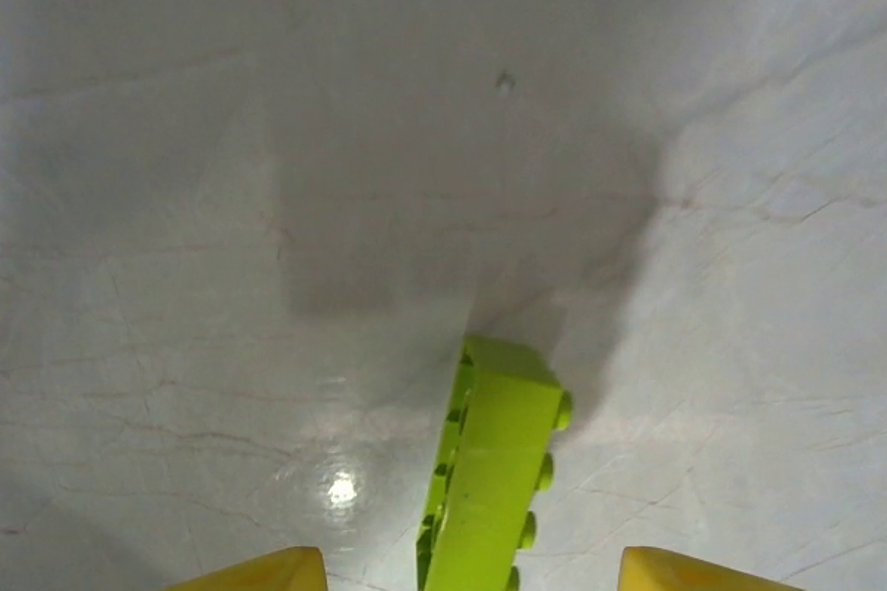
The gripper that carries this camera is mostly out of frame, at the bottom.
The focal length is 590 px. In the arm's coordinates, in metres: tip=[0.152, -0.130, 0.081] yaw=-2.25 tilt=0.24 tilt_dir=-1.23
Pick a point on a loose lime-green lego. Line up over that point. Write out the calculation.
Loose lime-green lego: at (482, 490)
Where the gripper would land: (449, 479)
Gap right in the image ≈ 0.007 m
Gap up in the image ≈ -0.004 m
Image right, in the arm's axes = (cos(yaw), sin(yaw)) = (cos(-2.25), sin(-2.25)) = (-0.628, -0.778)
Image up, in the arm's axes = (-sin(yaw), cos(yaw)) = (0.778, -0.628)
Move = gap right * image right + gap up * image up = 0.007 * (-0.628, -0.778) + (-0.004) * (0.778, -0.628) = (-0.008, -0.003) m
Goal = tip + move = (0.152, -0.130) + (-0.008, -0.003) = (0.144, -0.133) m
Distance to move = sqrt((-0.008)^2 + (-0.003)^2) = 0.009 m
Lined up before moving (within 0.02 m)? 0.009 < 0.02, so yes
